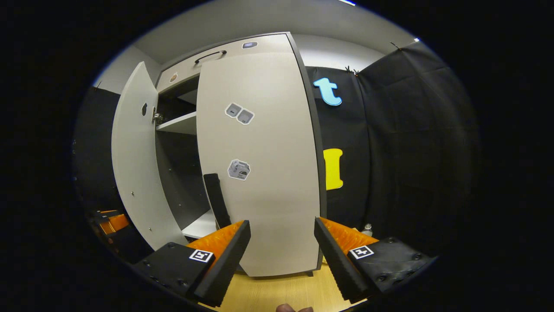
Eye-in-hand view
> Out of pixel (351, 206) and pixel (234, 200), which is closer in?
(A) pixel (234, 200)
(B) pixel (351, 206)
A
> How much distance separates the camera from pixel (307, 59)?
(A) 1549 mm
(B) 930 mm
B
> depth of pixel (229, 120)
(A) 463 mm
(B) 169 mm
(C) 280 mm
C
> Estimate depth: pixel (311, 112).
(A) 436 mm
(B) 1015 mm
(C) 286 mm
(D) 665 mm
C
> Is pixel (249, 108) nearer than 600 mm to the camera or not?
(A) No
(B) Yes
B
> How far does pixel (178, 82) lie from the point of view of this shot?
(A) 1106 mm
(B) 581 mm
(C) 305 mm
C
